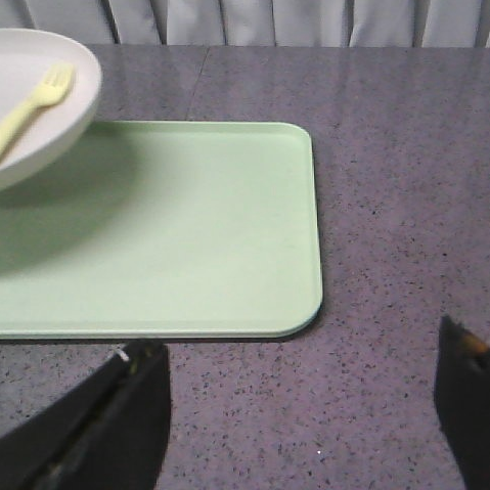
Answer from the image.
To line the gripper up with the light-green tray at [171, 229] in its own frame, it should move 0.100 m to the left and 0.069 m down.
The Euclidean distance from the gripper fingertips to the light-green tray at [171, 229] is 0.306 m.
